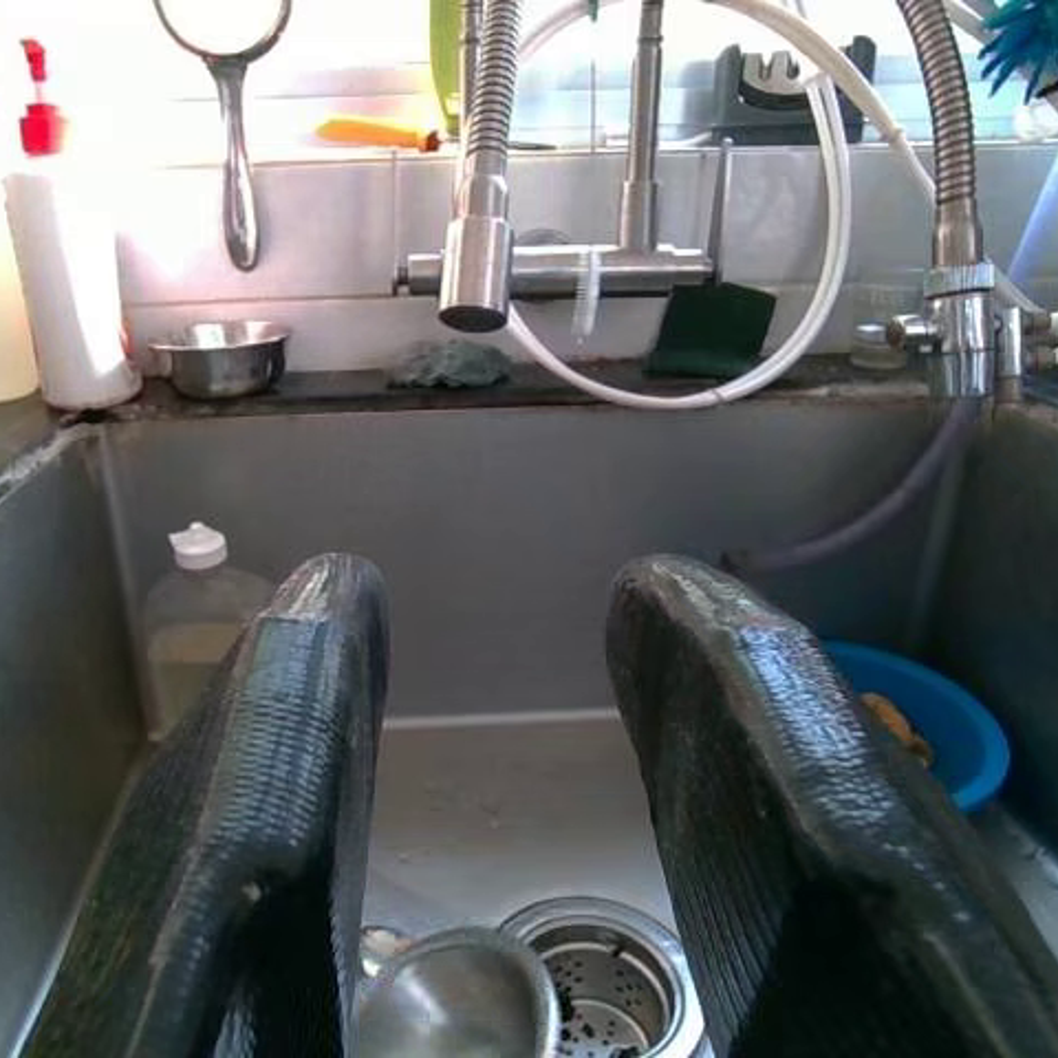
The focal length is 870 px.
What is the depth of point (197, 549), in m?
0.482
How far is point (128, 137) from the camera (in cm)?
52.1
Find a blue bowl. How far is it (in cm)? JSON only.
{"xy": [946, 715], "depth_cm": 50.8}
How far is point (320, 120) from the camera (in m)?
0.561
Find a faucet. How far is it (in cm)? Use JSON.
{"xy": [481, 270], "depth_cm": 28.4}
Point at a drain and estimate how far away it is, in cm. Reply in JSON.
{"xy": [629, 1001], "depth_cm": 41.9}
